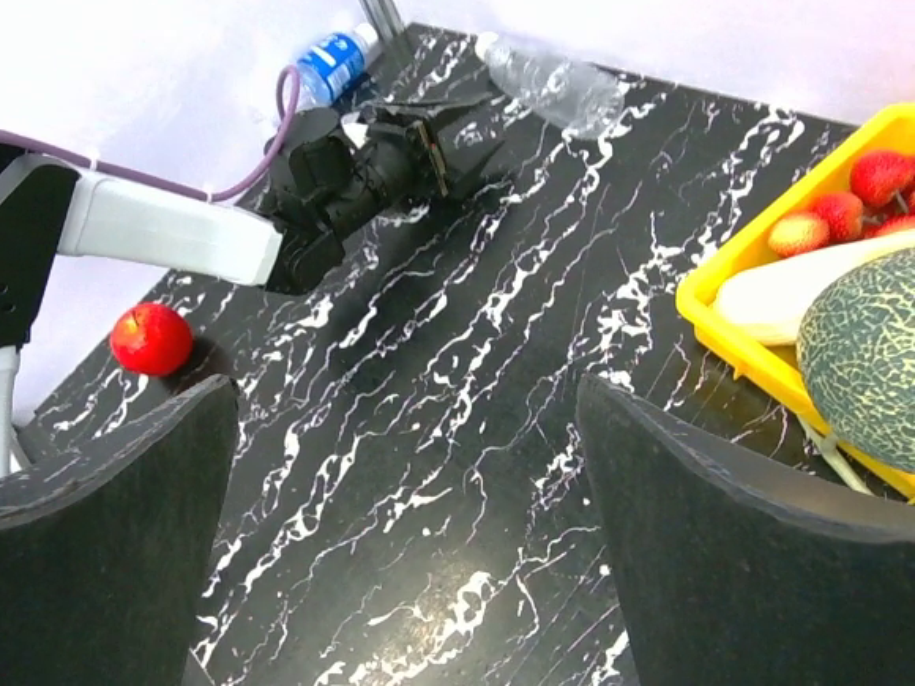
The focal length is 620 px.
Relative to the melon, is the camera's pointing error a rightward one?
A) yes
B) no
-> B)
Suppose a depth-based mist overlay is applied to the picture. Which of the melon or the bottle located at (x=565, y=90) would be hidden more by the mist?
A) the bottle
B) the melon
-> A)
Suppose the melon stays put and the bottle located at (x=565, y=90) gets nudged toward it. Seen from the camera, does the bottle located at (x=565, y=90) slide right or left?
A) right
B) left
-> A)
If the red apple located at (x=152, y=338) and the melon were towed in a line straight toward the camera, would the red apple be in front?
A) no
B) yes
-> A)
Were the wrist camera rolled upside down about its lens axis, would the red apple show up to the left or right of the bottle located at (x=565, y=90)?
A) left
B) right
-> B)
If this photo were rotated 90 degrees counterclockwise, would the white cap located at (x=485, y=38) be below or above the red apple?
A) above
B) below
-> A)
